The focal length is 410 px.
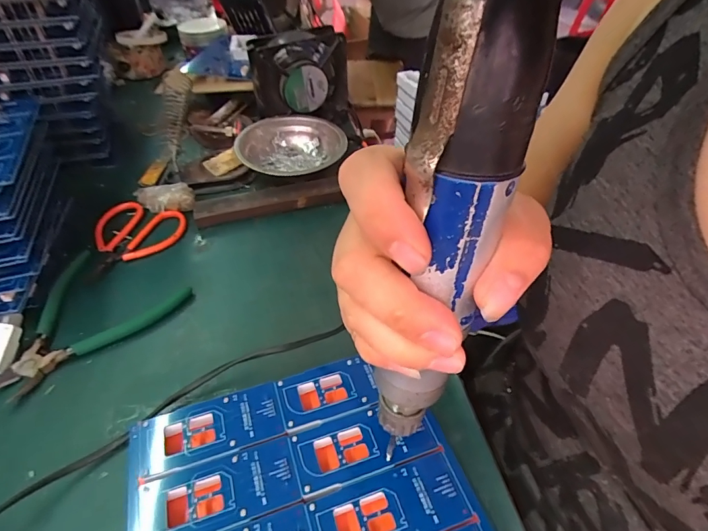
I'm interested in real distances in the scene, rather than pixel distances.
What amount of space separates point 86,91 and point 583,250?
533 millimetres

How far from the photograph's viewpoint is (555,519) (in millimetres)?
252

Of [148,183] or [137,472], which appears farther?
[148,183]

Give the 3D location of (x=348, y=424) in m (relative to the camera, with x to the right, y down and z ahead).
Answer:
(-0.004, 0.104, 0.268)

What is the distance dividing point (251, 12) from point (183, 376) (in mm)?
659

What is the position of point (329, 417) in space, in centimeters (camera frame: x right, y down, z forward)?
(-1.7, 10.1, 27.1)

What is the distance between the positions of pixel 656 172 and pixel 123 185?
21.36 inches

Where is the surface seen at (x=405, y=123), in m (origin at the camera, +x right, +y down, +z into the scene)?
(0.087, -0.241, 0.697)

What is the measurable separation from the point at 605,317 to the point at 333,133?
413 mm

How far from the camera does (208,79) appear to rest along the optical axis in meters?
0.617

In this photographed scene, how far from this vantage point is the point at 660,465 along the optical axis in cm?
15.4

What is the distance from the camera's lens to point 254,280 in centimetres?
38.3

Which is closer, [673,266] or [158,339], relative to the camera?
[673,266]

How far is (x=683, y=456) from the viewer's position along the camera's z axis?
0.484 feet

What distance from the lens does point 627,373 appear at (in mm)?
166

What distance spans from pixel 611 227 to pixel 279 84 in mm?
459

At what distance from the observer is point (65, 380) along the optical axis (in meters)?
0.310

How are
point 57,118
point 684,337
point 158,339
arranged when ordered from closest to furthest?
point 684,337
point 158,339
point 57,118

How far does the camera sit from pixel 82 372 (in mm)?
316

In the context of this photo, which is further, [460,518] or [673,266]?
[460,518]

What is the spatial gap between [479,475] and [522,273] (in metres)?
0.178

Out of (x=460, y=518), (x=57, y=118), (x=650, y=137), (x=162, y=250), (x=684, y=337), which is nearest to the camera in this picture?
(x=684, y=337)

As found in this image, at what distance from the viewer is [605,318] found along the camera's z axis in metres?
0.177
